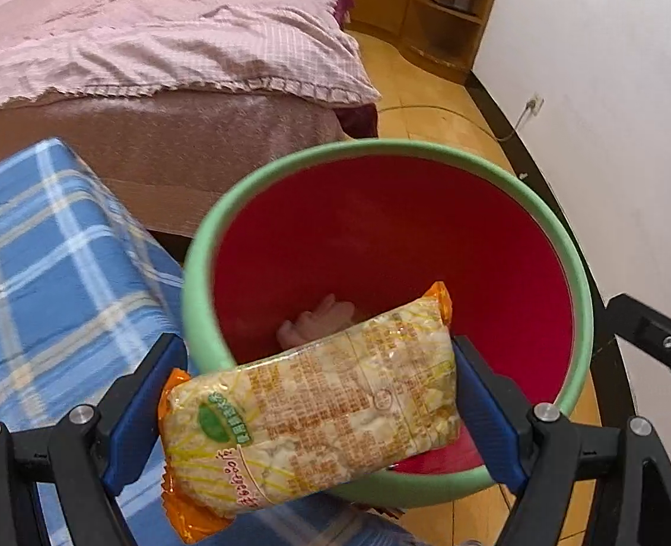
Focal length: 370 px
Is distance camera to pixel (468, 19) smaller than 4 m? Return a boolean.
True

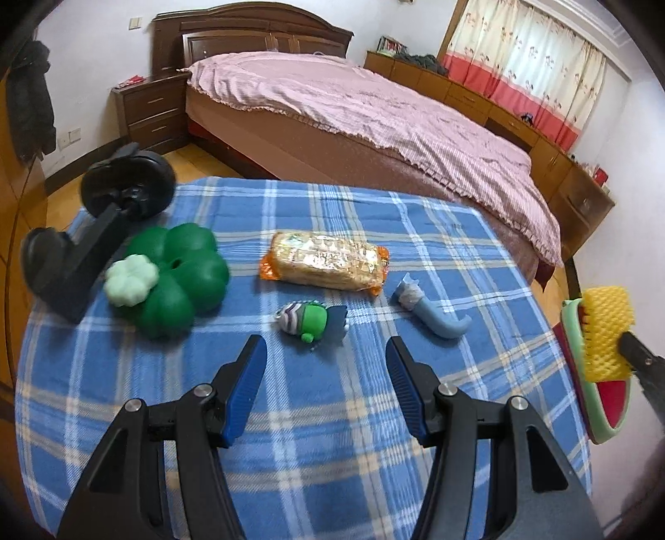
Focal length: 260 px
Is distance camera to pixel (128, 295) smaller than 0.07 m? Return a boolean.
False

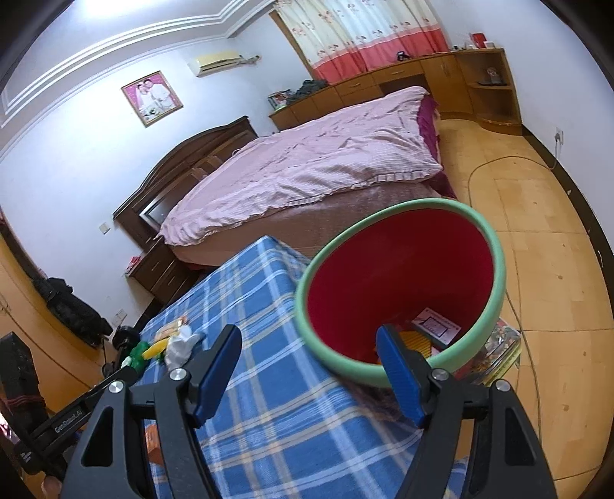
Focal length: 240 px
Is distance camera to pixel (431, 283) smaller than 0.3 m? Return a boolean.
False

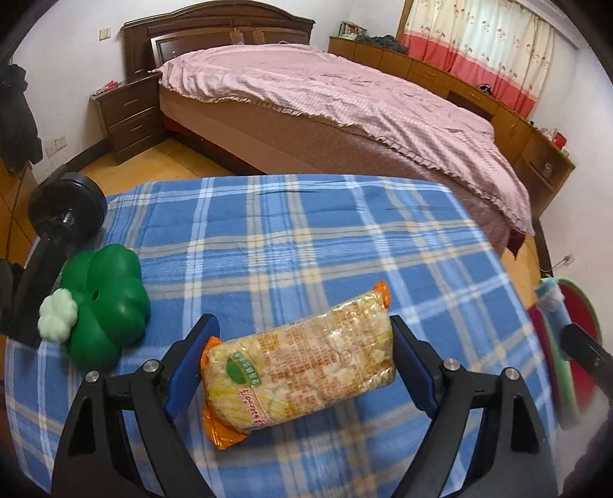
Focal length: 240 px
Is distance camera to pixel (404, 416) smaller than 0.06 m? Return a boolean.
False

